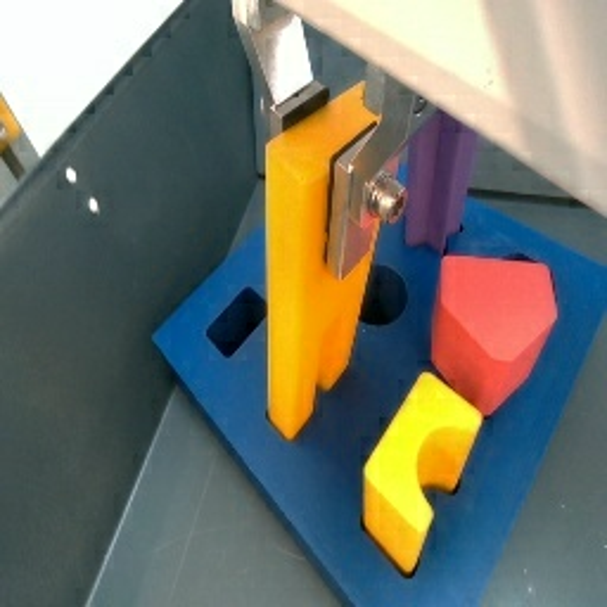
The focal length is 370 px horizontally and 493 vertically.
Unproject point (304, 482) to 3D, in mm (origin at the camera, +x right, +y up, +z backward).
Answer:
(5, -75, -209)

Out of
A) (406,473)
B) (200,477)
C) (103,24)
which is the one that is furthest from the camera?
(103,24)

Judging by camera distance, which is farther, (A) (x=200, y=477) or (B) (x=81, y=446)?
(A) (x=200, y=477)

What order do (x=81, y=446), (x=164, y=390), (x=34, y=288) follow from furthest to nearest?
(x=164, y=390) > (x=81, y=446) > (x=34, y=288)

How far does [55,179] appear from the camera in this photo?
0.778 feet

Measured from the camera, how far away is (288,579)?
0.231 meters

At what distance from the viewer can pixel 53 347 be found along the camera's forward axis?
0.234m

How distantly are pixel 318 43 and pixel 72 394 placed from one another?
342 mm

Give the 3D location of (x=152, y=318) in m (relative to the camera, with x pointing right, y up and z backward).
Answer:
(-0.117, -0.008, -0.304)

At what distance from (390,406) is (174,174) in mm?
234

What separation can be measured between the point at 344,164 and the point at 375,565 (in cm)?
15.0

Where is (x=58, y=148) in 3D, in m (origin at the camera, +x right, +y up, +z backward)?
(-0.155, 0.077, -0.240)

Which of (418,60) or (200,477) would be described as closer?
(418,60)

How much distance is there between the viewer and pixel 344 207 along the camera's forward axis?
119 millimetres

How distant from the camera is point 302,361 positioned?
178mm

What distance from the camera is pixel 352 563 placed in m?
0.186

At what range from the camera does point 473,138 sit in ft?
0.776

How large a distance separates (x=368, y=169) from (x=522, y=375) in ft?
0.485

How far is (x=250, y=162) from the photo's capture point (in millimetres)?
427

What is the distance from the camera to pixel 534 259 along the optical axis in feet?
0.844

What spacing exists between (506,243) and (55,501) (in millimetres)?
336

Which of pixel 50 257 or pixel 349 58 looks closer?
pixel 50 257

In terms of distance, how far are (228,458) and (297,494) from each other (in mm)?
87
